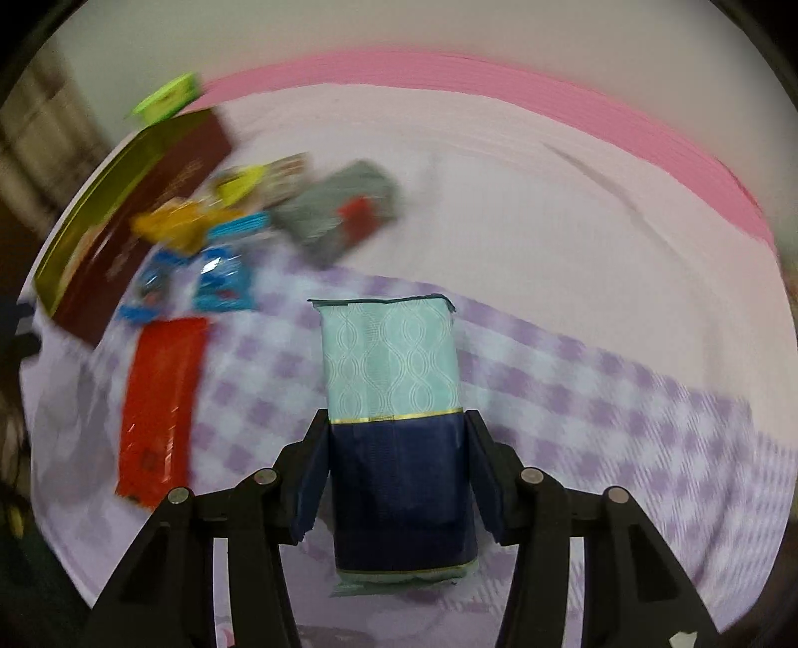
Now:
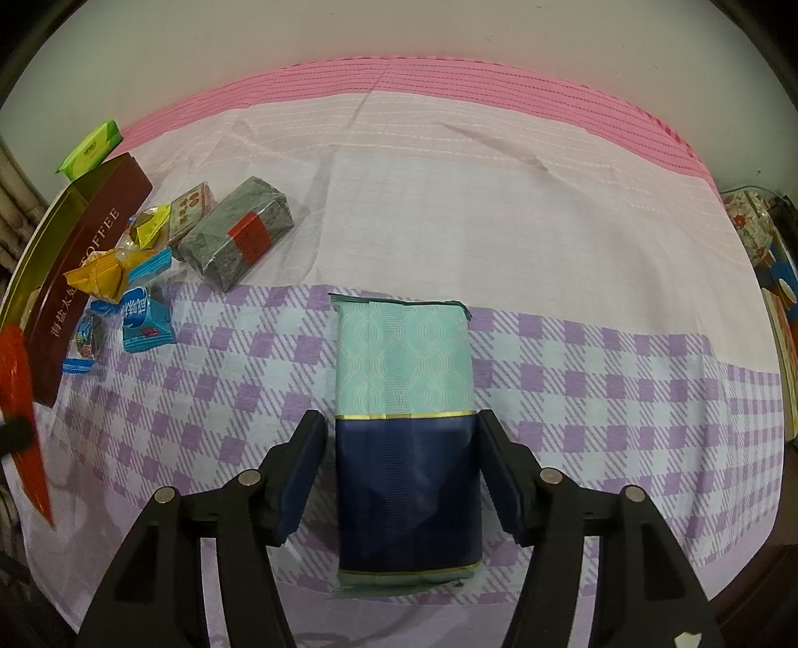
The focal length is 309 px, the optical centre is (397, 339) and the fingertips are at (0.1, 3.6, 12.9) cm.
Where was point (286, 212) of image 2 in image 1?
[394, 201]
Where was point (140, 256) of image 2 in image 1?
[223, 215]
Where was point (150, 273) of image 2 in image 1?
[236, 235]
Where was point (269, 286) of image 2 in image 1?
[371, 273]
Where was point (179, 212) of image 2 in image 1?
[273, 177]
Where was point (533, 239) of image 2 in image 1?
[610, 273]
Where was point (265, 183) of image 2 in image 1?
[375, 168]
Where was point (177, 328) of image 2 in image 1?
[256, 297]
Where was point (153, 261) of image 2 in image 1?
[240, 223]
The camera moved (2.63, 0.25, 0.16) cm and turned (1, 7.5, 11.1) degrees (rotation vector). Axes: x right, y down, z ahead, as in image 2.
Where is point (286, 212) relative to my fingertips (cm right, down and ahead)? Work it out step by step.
Match in image 1: (394, 201)
Lens distortion: too large to triangulate
Depth by eye ≈ 15.4 cm
Right of the camera ≈ -6.2 cm
Down from the camera ≈ -7.1 cm
Offset = (right, down, depth) - fingertips = (-6.2, -7.1, 15.4) - (0.1, 3.6, 12.9) = (-6.3, -10.7, 2.5) cm
Is that point where the fingertips would close? no
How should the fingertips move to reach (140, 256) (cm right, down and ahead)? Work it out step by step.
Match in image 1: (223, 215)
Lens distortion: too large to triangulate
Depth by eye ≈ 14.9 cm
Right of the camera ≈ -17.4 cm
Down from the camera ≈ -5.6 cm
Offset = (right, down, depth) - fingertips = (-17.4, -5.6, 14.9) - (0.1, 3.6, 12.9) = (-17.5, -9.2, 2.0) cm
Is that point where the fingertips would close? no
